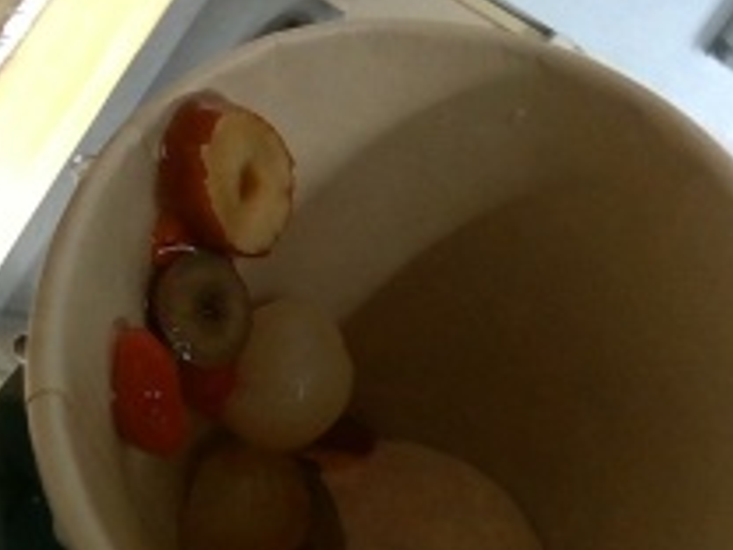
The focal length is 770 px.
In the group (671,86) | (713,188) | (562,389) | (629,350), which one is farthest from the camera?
(671,86)

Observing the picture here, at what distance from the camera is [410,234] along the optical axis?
135mm

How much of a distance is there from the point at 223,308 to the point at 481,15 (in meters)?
1.41

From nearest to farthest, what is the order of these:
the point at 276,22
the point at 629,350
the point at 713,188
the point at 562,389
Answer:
the point at 713,188 → the point at 629,350 → the point at 562,389 → the point at 276,22

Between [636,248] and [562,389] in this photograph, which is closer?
[636,248]

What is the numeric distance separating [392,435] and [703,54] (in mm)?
1369

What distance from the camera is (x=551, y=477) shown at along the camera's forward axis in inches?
5.60

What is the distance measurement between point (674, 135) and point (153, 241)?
0.210 feet

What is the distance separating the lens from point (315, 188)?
12.0 cm

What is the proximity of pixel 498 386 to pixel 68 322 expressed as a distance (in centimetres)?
9.4

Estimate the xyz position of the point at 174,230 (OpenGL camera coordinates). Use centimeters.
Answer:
(-2.4, 0.5, -9.3)

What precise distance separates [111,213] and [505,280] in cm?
7.3

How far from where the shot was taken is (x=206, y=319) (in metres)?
0.10

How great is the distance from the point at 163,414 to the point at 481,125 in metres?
0.06

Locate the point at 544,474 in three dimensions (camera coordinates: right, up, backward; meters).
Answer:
(0.033, -0.037, -0.144)

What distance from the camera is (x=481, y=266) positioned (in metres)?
0.14

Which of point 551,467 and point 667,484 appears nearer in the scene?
point 667,484

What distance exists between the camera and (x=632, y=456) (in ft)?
0.36

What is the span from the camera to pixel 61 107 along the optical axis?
0.38 meters

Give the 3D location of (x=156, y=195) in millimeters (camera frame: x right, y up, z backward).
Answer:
(-25, 10, -91)

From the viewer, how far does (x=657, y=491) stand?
0.10 metres

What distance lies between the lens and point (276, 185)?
0.10m

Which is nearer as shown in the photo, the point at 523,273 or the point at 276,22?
the point at 523,273
